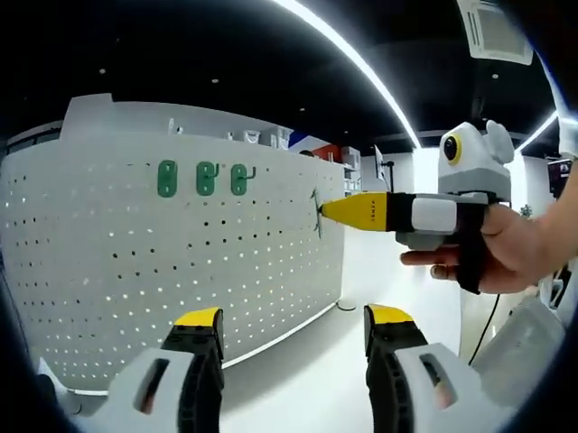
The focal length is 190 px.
The straight-line distance between the white pegboard seen at column 135, row 271 and the point at column 312, row 247 is 0.32 metres.
The straight-line distance between the point at column 251, row 124 and the point at column 155, row 176 is 3.28 metres.
The straight-line distance between the point at column 390, row 130 and the point at column 386, row 280 is 4.41 metres.
